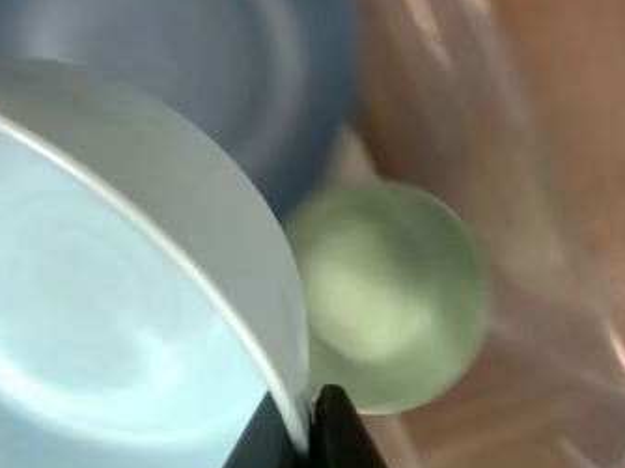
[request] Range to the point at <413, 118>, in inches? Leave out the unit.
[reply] 14.0
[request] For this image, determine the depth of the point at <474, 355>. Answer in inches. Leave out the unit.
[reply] 14.8
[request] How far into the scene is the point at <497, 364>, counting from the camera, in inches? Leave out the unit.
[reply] 14.9
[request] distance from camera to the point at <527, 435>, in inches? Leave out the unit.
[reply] 15.2
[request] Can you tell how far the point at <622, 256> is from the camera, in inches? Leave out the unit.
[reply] 14.9
